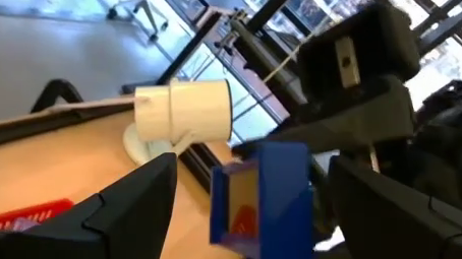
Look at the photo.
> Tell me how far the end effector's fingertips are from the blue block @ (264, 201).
0.02m
